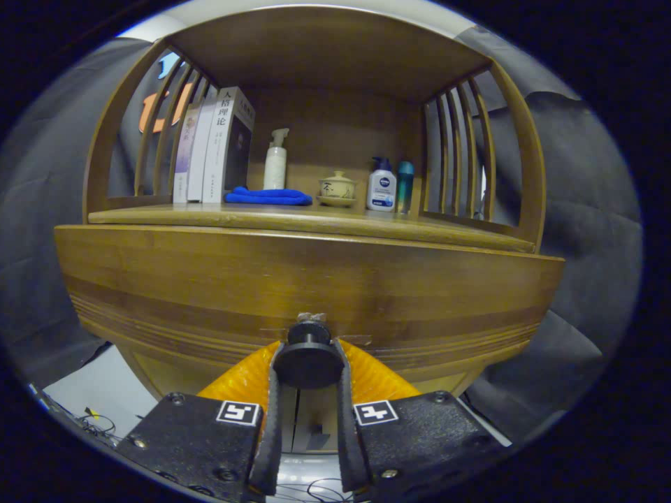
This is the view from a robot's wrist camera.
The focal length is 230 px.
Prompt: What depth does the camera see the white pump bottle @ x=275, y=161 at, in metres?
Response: ~0.458 metres

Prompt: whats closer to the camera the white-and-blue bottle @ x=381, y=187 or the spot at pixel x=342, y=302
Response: the spot at pixel x=342, y=302

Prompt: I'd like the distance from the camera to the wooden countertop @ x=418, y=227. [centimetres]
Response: ~15.3 centimetres

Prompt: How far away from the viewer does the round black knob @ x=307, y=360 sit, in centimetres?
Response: ~10.4 centimetres

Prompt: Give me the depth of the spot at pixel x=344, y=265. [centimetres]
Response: ~14.2 centimetres

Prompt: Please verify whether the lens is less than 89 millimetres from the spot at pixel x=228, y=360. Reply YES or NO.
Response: NO

